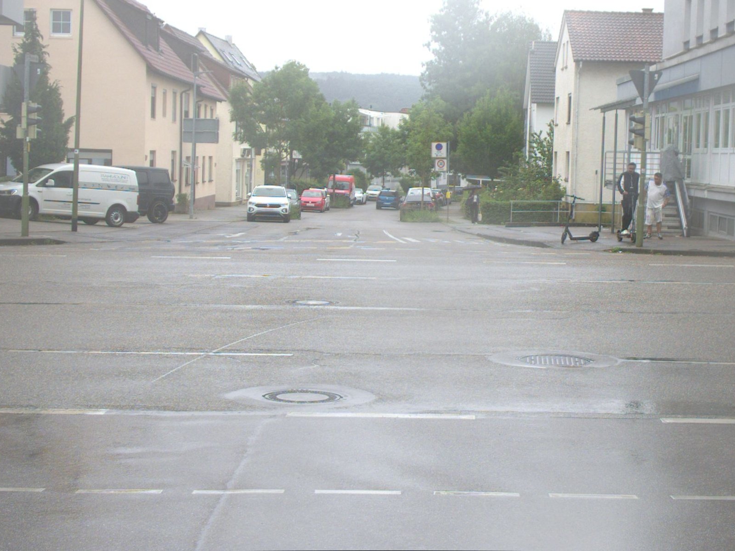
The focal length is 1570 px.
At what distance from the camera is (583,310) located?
21089mm

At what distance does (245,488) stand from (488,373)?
596 centimetres

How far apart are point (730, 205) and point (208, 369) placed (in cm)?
2912

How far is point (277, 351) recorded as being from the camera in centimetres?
1689

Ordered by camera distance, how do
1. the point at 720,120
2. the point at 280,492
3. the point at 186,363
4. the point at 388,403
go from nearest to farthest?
the point at 280,492
the point at 388,403
the point at 186,363
the point at 720,120

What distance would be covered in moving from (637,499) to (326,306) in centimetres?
1196

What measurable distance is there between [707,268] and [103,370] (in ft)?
49.5

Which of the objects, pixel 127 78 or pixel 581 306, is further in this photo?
pixel 127 78

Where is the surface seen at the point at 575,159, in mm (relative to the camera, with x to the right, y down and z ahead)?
(10359, -5734, 78135)

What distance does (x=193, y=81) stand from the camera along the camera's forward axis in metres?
76.4

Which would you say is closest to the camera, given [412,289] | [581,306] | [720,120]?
[581,306]

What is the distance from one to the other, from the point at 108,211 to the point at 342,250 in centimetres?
1786

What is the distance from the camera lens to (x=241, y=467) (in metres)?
10.5

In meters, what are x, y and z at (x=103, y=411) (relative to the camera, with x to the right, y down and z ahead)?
(-2.18, 1.12, 13.00)

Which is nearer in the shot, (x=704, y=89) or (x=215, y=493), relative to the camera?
(x=215, y=493)

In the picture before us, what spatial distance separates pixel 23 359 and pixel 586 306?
8.57 metres

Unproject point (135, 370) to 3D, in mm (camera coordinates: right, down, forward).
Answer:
(-2245, 910, 15241)

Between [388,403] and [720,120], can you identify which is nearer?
[388,403]

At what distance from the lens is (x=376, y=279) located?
81.2 feet

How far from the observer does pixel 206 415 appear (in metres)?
12.7

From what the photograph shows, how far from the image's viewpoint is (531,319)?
19.7m

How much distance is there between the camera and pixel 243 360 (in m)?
15.8

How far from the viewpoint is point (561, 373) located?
15.1 m
